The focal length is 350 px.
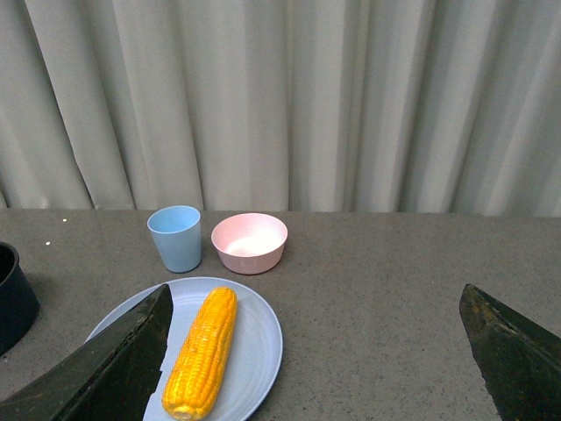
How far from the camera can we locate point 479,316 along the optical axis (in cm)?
9.0

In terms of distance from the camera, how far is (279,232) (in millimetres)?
576

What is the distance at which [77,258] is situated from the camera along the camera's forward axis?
0.577 metres

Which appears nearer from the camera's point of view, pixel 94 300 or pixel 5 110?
pixel 94 300

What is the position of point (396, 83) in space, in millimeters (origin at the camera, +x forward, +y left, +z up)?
(585, -195, 221)

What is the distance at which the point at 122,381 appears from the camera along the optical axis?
0.244 ft

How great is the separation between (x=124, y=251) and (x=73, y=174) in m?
0.211

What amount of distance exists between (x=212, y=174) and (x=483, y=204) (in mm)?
535

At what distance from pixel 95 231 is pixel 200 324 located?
371 mm

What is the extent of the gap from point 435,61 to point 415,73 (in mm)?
52

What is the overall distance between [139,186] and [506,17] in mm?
700

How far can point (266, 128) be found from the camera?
620 mm

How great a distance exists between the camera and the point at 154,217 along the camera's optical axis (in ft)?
1.737

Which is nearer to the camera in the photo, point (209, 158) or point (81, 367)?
point (81, 367)

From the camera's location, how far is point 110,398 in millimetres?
71

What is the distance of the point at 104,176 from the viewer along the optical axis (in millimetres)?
669

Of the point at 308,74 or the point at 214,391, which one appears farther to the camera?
the point at 308,74

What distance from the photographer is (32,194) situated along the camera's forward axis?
2.322 feet

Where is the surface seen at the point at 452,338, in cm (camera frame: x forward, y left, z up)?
(42.5, -21.1, -15.2)

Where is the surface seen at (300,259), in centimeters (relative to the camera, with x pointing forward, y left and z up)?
(56.7, -3.1, -7.2)

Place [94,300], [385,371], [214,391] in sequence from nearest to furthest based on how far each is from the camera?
[214,391] < [385,371] < [94,300]

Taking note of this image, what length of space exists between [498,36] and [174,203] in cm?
63.9

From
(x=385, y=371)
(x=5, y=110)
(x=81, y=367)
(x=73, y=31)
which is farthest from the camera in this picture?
(x=5, y=110)
